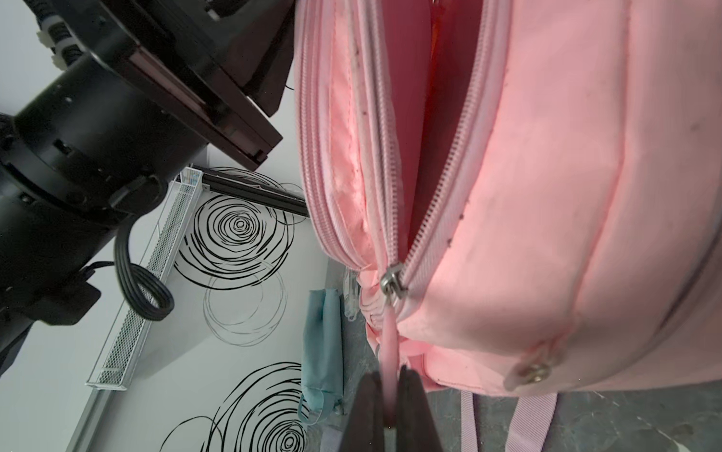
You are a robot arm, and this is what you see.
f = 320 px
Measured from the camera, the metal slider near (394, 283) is ten centimetres away.
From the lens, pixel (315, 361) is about fifty-seven centimetres away.
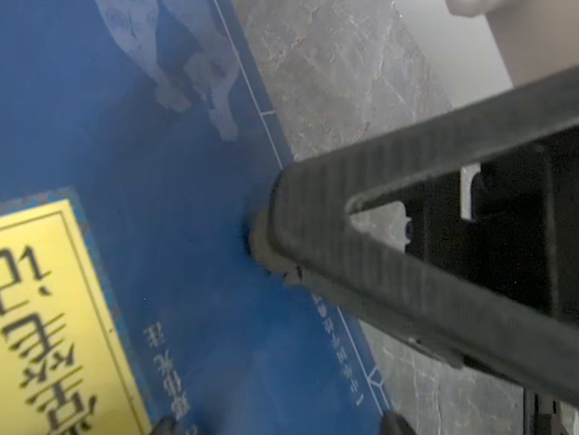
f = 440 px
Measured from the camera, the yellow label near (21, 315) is nine centimetres away.
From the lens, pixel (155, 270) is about eleven centimetres away.
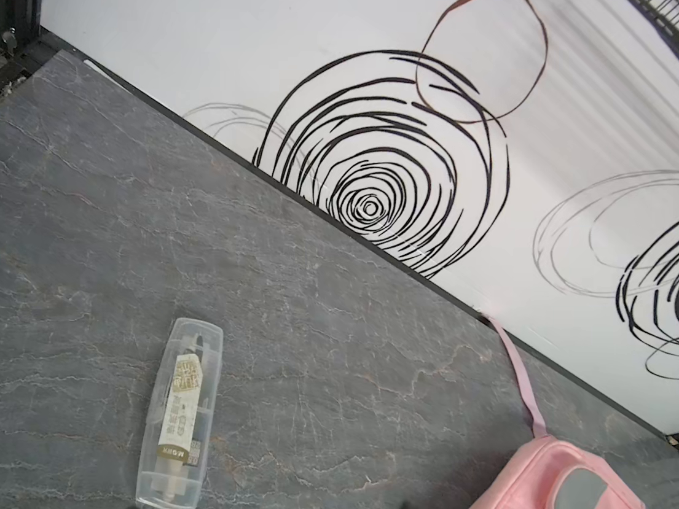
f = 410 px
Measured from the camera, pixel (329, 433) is thirty-six centimetres away.
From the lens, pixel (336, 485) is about thirty-four centimetres away.
